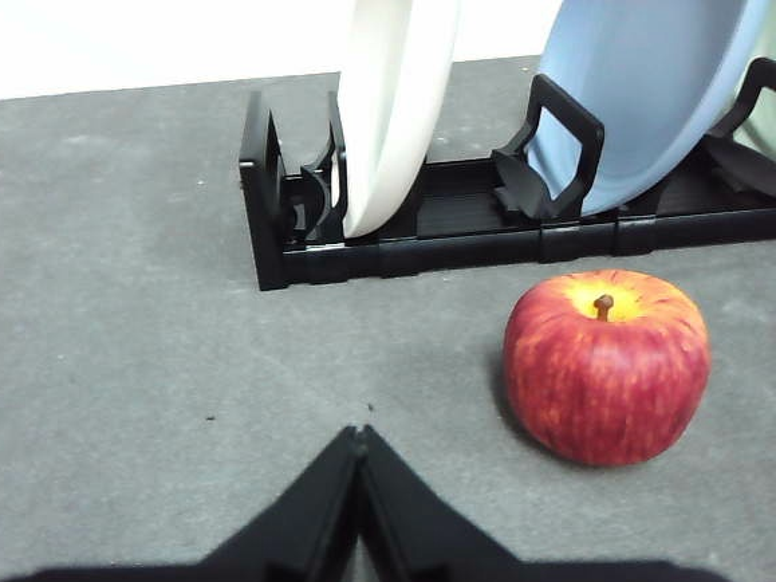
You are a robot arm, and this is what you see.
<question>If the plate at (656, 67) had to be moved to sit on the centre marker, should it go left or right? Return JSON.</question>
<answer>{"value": "left"}</answer>
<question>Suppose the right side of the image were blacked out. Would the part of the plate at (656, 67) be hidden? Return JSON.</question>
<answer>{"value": "yes"}</answer>
